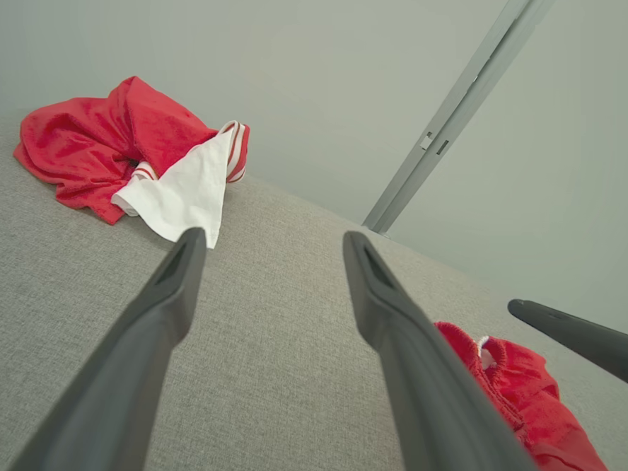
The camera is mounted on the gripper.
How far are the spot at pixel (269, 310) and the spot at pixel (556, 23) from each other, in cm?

70.7

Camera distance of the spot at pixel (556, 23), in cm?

61.7

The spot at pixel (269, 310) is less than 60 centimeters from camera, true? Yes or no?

yes

